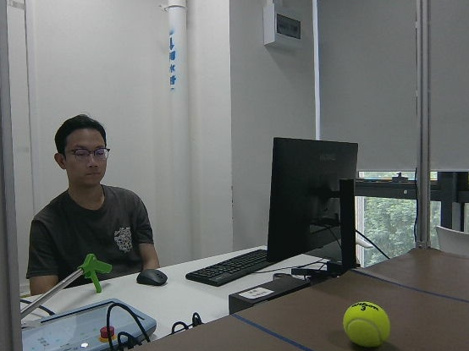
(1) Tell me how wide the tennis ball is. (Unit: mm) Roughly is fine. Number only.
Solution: 68
